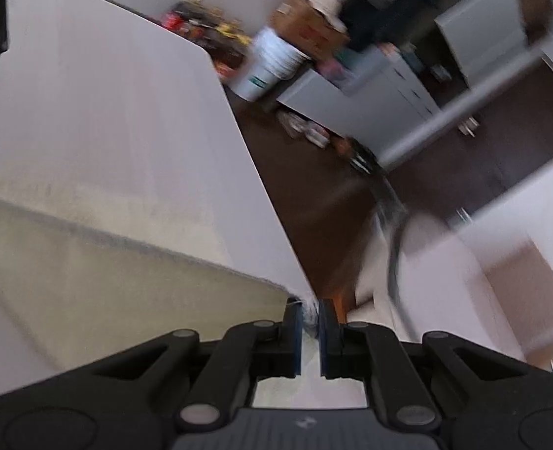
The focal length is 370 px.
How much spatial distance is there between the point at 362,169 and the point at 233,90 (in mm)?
1422

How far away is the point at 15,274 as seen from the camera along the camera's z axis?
17.1 centimetres

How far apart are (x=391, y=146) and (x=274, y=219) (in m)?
3.08

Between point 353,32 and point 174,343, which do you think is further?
point 353,32

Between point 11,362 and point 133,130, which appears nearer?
point 11,362

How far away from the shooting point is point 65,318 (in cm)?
17.8

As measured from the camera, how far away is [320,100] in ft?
7.67

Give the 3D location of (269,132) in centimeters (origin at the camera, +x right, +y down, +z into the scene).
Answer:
(-4.5, -55.4, 216.9)

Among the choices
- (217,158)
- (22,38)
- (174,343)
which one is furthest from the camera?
(217,158)

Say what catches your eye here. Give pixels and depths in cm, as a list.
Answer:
- towel [84, 274]: 19.5 cm
- white bucket [271, 61]: 195.1 cm

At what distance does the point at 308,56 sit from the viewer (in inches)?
78.63

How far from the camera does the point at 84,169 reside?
10.00 inches

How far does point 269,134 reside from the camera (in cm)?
215.8

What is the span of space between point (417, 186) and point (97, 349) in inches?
132.71

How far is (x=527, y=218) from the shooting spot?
1413 mm

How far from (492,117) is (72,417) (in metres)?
3.52

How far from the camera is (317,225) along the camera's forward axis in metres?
1.99

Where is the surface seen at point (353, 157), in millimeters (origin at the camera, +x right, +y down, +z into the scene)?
(617, -547, 2896)
